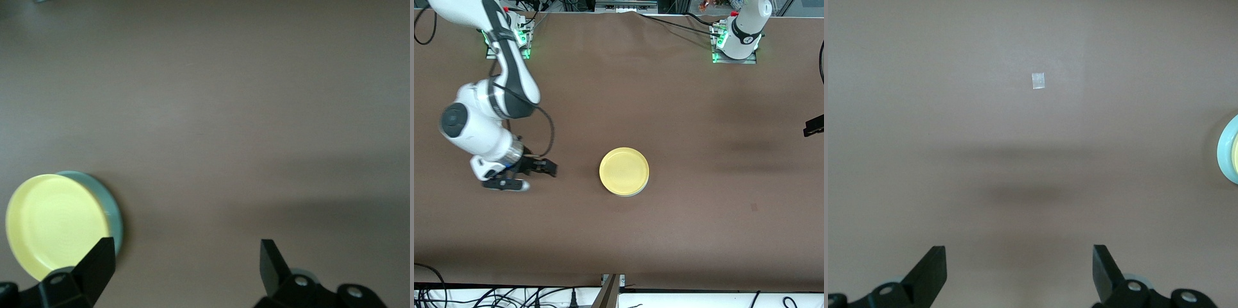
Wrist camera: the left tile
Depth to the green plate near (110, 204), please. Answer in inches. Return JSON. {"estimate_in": 15.3}
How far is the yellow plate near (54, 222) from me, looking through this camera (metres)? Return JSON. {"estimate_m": 0.412}
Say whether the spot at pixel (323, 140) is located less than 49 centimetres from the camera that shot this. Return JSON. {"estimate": true}
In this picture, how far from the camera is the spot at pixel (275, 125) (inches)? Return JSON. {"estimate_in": 13.3}
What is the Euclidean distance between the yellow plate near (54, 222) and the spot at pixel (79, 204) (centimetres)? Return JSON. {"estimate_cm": 6.2}
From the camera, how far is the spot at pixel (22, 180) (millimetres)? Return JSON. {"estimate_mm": 443}
